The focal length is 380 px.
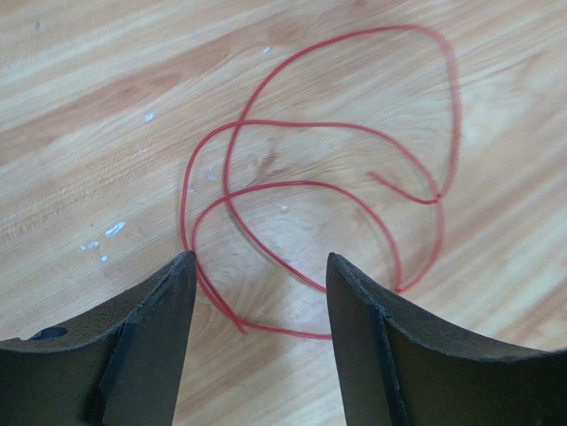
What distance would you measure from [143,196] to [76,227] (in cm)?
3.1

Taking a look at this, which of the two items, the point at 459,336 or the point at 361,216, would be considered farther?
the point at 361,216

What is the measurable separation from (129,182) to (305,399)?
128 millimetres

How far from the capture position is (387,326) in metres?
0.08

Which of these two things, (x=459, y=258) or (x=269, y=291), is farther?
(x=459, y=258)

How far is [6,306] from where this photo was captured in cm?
15.0

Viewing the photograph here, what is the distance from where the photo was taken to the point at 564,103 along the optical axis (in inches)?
9.49

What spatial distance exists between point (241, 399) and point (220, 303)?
0.143 ft

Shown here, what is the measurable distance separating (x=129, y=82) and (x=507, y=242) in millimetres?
214

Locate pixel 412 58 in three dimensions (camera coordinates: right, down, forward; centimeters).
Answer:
(7.2, -8.6, 21.8)

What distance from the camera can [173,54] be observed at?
0.602ft

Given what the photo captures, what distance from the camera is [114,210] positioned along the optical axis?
167 mm

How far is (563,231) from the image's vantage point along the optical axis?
0.746ft

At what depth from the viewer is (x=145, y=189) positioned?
0.563ft

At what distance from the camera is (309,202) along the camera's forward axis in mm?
191

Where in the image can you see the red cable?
(296, 123)

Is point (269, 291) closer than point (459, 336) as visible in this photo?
No

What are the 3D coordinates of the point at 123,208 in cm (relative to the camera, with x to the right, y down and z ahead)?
(-7.2, -0.2, 16.8)
